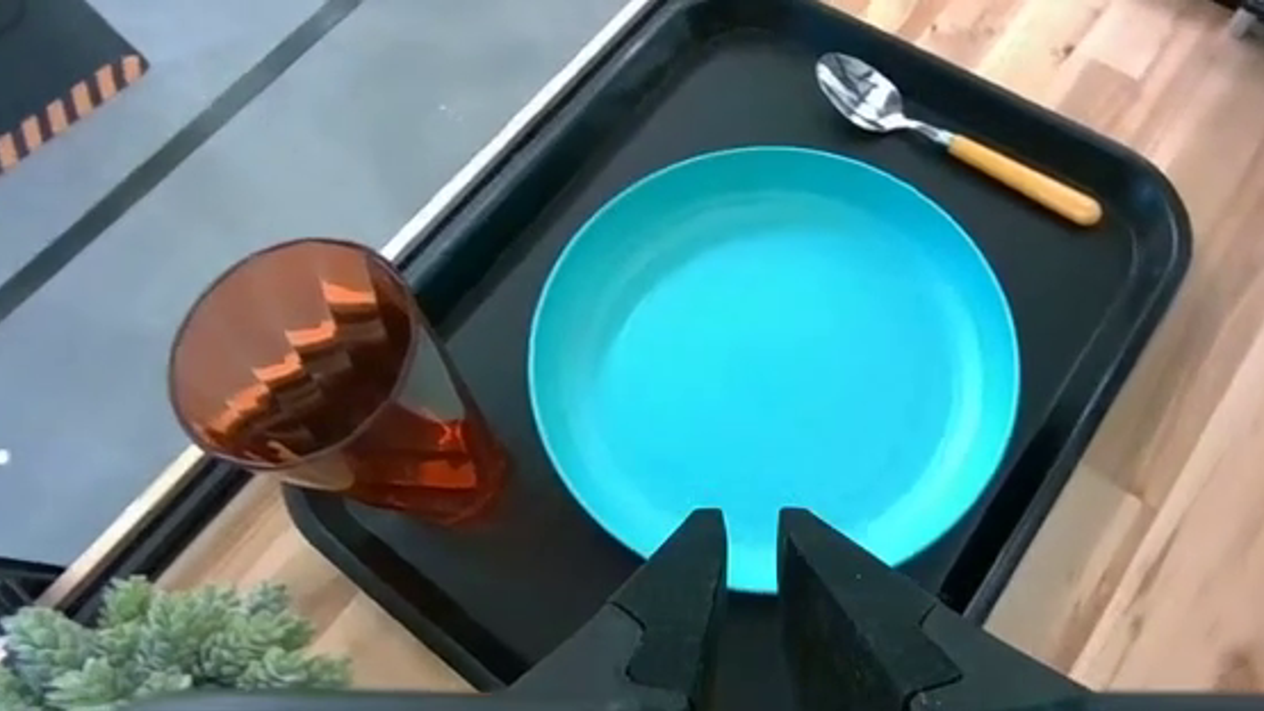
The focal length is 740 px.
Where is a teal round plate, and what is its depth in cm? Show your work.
Pixel: (773, 352)
Edges: (537, 417), (1011, 313)
Size in pixels = √((1011 - 537)² + (417 - 313)²) = 485 px
Real size ≈ 25.2 cm
Depth = focal length × real size / size in pixels = 740 × 25.2 / 485 = 38.4 cm
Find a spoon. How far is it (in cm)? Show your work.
Pixel: (859, 92)
Edges: (816, 68), (1081, 225)
Size in pixels = √((1081 - 816)² + (225 - 68)²) = 308 px
Real size ≈ 19.0 cm
Depth = focal length × real size / size in pixels = 740 × 19.0 / 308 = 45.6 cm
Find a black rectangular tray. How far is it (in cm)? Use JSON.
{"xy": [698, 87], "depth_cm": 49.2}
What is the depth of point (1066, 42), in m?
0.496
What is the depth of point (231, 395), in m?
0.272
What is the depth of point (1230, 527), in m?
0.377
